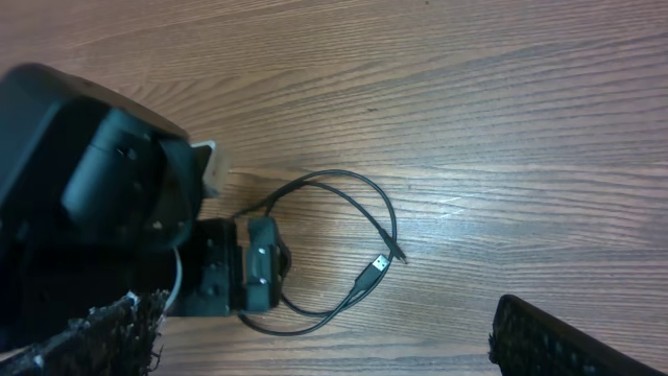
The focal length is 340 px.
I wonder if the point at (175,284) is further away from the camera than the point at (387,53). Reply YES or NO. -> NO
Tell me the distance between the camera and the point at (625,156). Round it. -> 29 cm
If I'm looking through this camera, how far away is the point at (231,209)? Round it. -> 39 cm
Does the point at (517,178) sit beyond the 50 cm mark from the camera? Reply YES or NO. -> NO
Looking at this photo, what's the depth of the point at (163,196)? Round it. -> 16 cm
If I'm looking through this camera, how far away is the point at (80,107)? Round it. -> 12 cm
